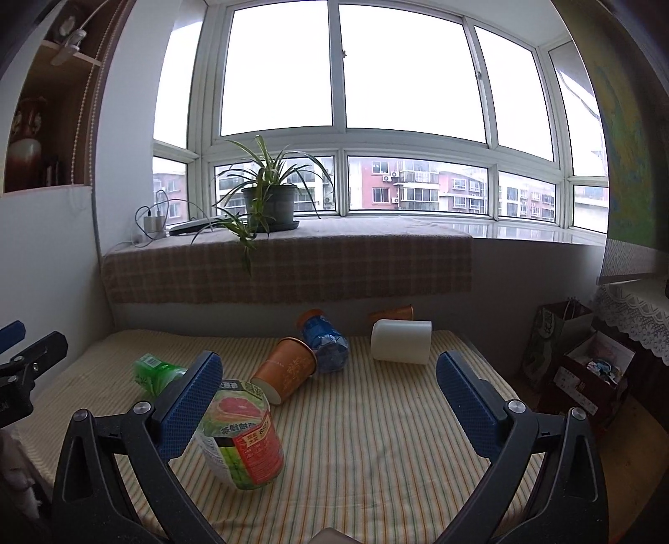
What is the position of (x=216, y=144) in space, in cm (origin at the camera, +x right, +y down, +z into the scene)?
(-56.5, -66.3, 107.4)

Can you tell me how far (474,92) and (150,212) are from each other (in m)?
1.750

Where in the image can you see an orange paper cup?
(287, 370)

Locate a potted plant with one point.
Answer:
(268, 205)

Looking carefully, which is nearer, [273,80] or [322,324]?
[322,324]

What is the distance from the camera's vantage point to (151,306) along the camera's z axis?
52.7 cm

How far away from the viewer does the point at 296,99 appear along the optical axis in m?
1.064

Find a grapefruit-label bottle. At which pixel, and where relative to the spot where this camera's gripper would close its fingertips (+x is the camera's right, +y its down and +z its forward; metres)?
(241, 435), offset (-0.071, 0.088, 0.038)

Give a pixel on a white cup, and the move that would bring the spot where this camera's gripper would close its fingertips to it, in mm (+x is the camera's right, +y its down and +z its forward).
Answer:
[402,341], offset (112, 63, 256)

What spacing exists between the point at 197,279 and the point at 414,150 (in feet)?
3.752

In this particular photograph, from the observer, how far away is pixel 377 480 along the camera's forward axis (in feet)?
0.662

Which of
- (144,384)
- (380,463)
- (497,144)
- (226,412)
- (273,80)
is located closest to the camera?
(226,412)

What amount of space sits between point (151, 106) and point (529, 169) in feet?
6.498

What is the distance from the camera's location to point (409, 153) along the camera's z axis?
114.8 cm

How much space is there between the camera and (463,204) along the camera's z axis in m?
1.260

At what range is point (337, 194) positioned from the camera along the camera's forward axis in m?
1.202

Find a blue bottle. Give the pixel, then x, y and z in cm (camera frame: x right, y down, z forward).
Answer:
(324, 340), at (-0.8, 9.4, 38.0)

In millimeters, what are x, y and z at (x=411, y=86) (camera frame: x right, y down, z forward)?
(443, -1044, 1067)

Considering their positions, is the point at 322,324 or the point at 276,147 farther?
the point at 276,147

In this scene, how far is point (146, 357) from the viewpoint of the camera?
317 mm

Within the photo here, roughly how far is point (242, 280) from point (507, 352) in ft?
2.416

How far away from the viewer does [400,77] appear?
41.33 inches
